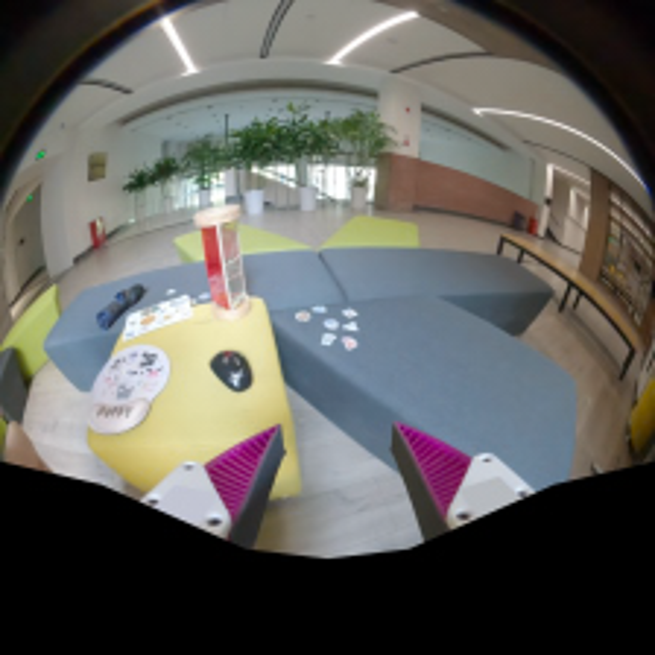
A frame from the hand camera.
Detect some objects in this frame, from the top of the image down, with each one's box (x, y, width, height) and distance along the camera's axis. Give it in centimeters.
1. green potted plant: [281, 102, 58, 109]; 311.9 cm
2. green potted plant: [336, 111, 59, 97]; 331.5 cm
3. green potted plant: [231, 117, 53, 99]; 293.7 cm
4. green potted plant: [181, 137, 41, 71]; 436.4 cm
5. green potted plant: [149, 158, 32, 55]; 418.3 cm
6. green potted plant: [123, 167, 29, 52]; 400.4 cm
7. red wooden hourglass: [193, 205, 58, 117]; 49.4 cm
8. lime green ottoman: [322, 216, 99, 33]; 137.8 cm
9. lime green ottoman: [173, 225, 137, 38]; 117.1 cm
10. blue-gray ottoman: [322, 249, 231, 87]; 87.2 cm
11. blue-gray ottoman: [272, 298, 304, 190]; 50.8 cm
12. black computer mouse: [211, 351, 40, 41]; 40.1 cm

